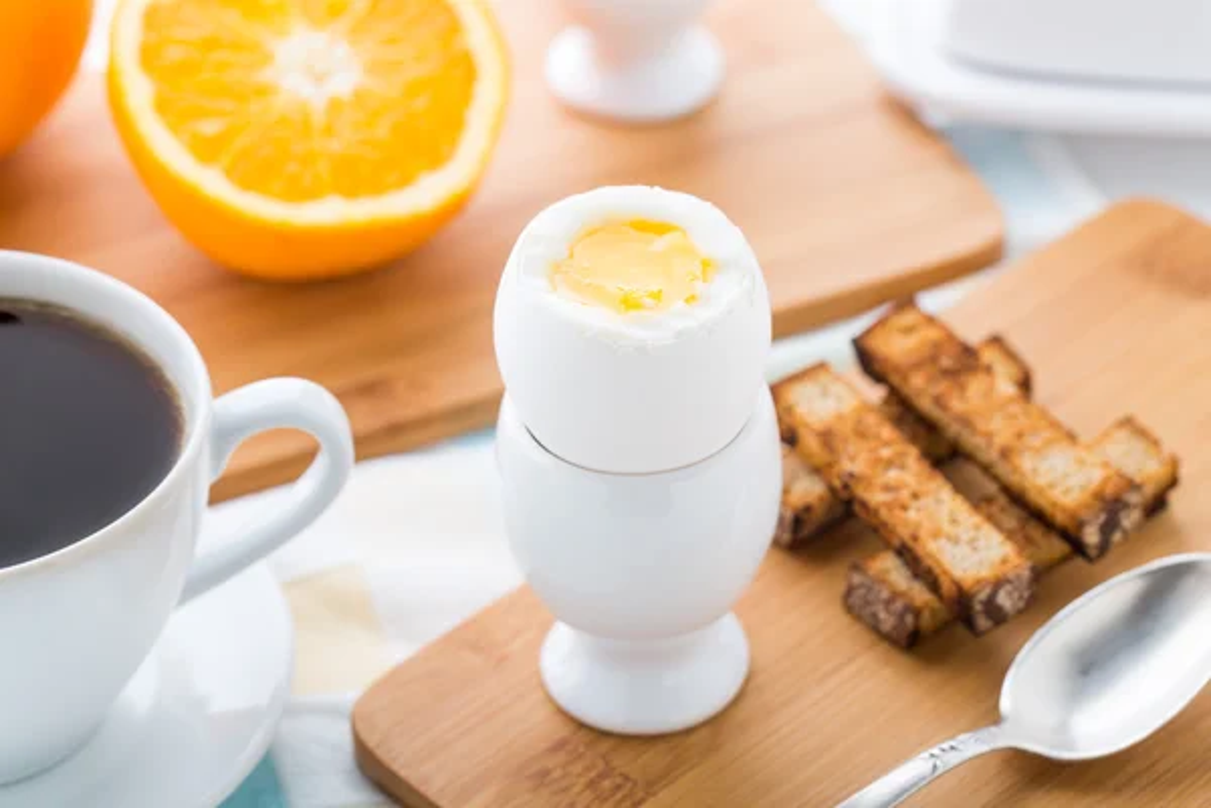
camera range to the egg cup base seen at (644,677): 49.6 cm
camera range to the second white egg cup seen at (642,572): 46.6 cm
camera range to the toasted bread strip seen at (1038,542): 51.8 cm
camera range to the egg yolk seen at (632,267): 45.2 cm
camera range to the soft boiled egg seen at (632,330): 43.8 cm
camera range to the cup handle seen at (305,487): 48.7 cm
